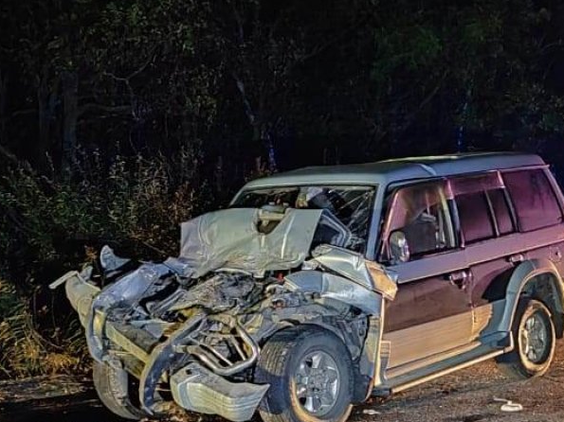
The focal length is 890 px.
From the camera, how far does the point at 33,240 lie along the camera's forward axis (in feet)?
36.1

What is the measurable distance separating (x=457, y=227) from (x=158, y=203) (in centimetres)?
452

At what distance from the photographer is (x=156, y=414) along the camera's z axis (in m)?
6.84

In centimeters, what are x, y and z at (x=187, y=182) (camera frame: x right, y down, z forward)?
(-121, -37, 1131)

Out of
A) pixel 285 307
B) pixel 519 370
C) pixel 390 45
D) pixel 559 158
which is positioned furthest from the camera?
pixel 559 158

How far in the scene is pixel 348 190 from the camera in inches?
286

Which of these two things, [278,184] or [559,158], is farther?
[559,158]

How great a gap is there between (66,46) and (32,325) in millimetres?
6286

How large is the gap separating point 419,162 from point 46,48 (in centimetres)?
856

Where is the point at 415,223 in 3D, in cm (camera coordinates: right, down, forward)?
(105, 10, 703)

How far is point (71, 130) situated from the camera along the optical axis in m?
15.9

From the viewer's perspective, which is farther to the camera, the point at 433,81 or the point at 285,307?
the point at 433,81

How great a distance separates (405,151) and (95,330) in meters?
11.4

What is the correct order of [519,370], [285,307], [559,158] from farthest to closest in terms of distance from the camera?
1. [559,158]
2. [519,370]
3. [285,307]

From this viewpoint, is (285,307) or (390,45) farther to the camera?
(390,45)

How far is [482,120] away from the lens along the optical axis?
1627 centimetres

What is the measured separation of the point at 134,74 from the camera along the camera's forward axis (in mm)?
14594

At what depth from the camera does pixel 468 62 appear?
51.1 ft

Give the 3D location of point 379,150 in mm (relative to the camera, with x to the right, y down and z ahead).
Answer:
(1817, -1121, 16636)

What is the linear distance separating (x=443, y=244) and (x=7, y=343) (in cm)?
429

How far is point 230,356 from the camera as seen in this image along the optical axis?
20.2 ft

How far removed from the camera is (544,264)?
310 inches

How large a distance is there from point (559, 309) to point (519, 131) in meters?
9.32
